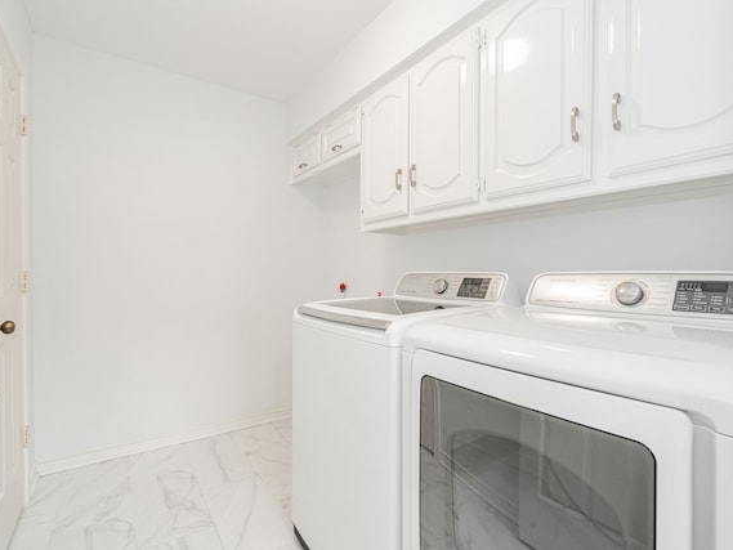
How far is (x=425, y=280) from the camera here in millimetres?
1846

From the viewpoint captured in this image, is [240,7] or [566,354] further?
[240,7]

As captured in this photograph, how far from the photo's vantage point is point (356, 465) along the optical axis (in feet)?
3.89

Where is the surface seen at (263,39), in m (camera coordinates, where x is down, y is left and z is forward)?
(-1.37, 0.60, 2.11)

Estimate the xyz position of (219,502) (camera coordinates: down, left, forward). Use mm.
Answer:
(1173, 755, 1864)

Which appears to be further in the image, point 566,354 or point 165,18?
point 165,18

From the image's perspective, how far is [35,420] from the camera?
2087 mm

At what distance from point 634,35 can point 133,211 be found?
264cm

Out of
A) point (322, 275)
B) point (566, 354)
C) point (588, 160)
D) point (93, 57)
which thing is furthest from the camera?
point (322, 275)

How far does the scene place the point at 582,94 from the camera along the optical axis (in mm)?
1122

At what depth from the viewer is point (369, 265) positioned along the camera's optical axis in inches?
101

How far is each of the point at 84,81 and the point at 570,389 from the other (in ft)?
9.60

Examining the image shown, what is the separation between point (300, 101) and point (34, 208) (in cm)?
179

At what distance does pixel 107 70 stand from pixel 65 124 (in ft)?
1.43

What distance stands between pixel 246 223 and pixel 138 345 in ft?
3.63

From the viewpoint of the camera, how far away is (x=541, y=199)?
126 cm

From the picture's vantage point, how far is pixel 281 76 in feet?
8.29

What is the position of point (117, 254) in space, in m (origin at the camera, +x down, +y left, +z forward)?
(-0.13, 1.58, 2.30)

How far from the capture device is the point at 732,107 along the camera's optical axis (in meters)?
0.86

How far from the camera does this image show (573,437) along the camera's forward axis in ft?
2.25

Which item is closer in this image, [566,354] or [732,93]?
[566,354]

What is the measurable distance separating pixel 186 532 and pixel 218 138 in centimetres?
239

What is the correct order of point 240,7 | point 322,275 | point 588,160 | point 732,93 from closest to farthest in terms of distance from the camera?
point 732,93, point 588,160, point 240,7, point 322,275
